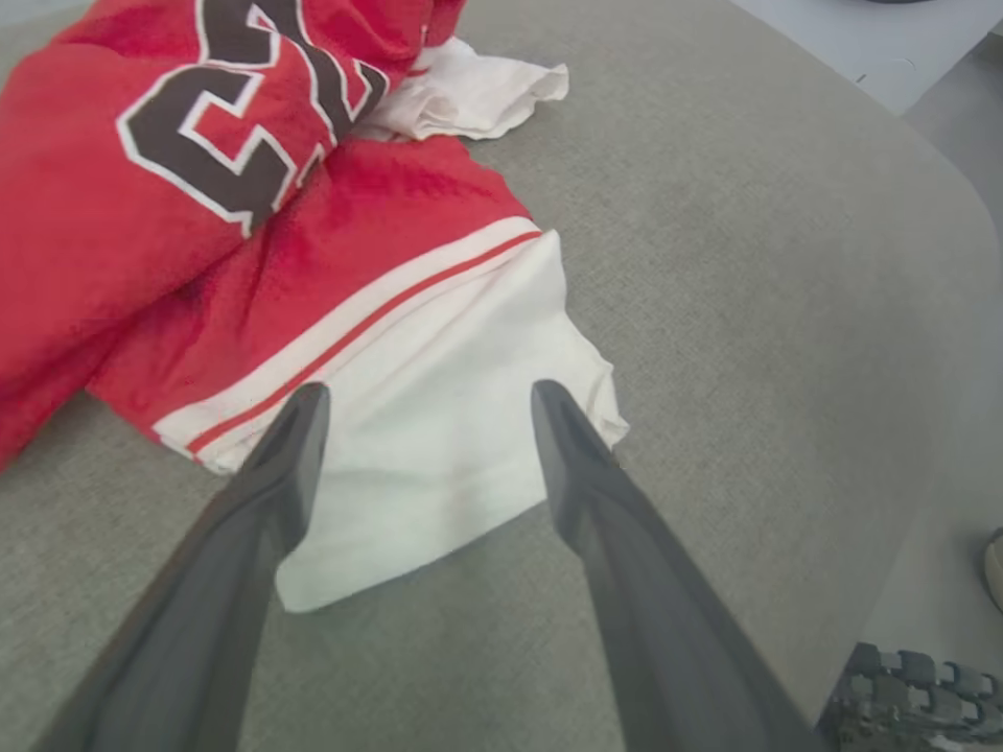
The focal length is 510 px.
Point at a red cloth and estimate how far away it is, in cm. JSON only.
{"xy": [73, 273], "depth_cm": 12.5}
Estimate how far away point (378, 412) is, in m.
0.17
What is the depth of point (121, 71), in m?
0.15
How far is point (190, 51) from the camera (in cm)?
15.6
